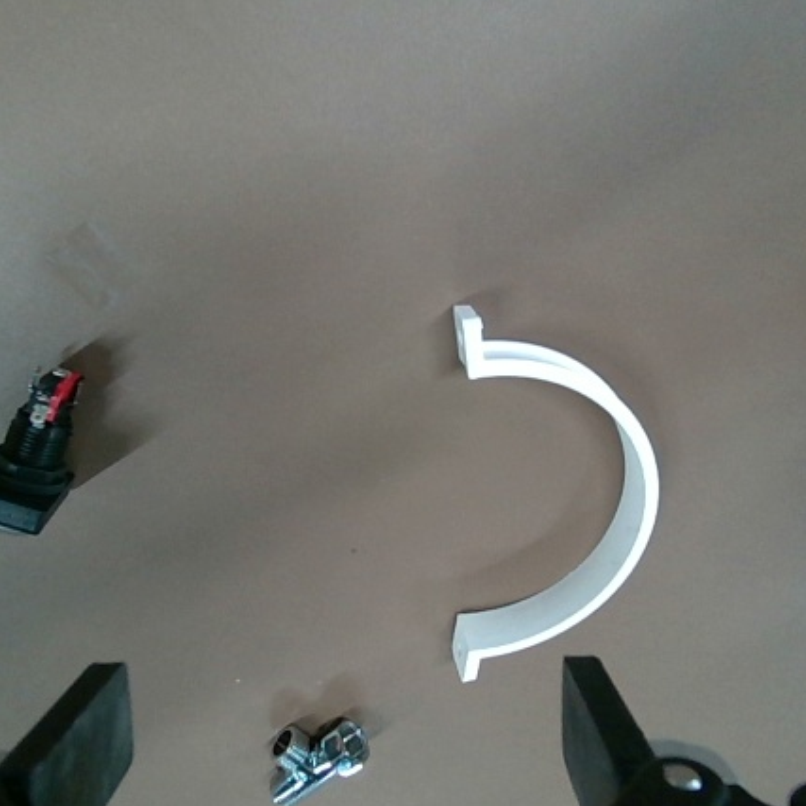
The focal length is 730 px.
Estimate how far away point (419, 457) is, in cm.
33.6
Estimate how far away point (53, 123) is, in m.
0.264
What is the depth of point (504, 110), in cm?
27.9
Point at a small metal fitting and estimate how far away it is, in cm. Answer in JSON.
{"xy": [318, 763], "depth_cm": 39.0}
